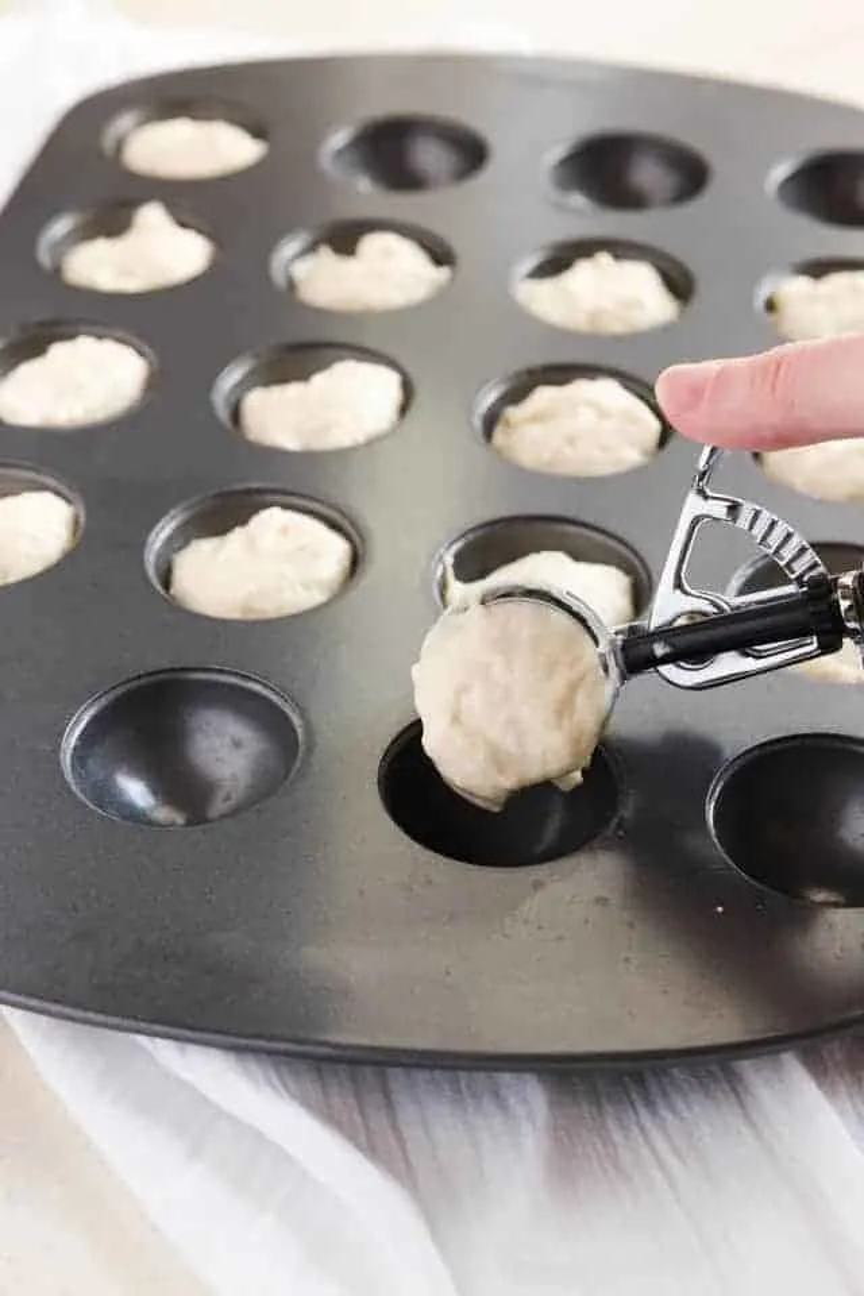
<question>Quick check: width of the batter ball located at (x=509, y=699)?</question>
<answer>37 mm</answer>
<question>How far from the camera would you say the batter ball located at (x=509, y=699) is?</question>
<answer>455 mm</answer>
